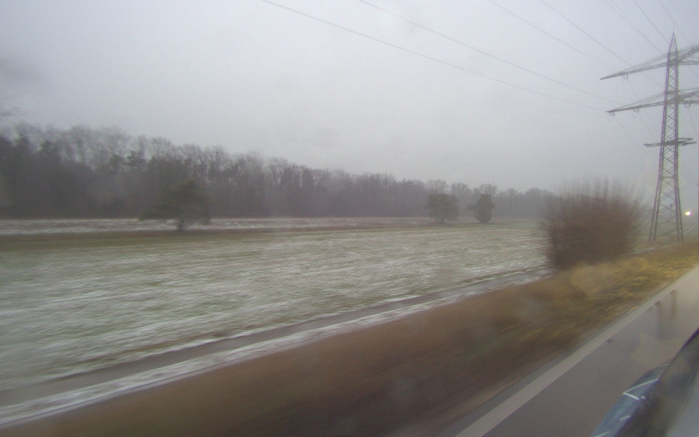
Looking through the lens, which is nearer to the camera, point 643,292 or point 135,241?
point 643,292

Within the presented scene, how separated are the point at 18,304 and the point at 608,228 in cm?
2621

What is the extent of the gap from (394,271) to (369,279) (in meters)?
3.54

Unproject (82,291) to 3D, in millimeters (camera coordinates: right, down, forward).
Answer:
(-13841, 3941, 19052)

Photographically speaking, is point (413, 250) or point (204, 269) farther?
point (413, 250)

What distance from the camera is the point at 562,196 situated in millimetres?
15957

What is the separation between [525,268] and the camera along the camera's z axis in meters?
27.0

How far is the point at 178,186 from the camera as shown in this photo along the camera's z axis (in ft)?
174

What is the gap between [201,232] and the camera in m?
55.0

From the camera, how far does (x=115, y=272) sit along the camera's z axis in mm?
24776

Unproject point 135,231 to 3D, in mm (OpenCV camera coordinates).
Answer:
(-30686, 2488, 53032)

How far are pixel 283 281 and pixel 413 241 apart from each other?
103ft

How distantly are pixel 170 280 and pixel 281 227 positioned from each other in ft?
163

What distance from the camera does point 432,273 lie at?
2573 cm

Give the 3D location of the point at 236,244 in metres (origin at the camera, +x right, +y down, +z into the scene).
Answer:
(-12.78, 3.43, 42.43)

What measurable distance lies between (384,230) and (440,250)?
33.5 meters

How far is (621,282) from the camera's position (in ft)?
25.1

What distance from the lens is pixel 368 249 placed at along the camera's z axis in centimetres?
4073

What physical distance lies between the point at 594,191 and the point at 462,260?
18782 mm

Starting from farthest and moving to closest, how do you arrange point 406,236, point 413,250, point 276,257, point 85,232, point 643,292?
point 406,236 > point 85,232 > point 413,250 > point 276,257 > point 643,292

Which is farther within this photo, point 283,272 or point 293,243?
point 293,243

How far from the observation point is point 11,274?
915 inches

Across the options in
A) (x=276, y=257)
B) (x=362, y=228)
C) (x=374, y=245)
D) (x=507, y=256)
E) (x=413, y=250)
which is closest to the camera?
(x=276, y=257)
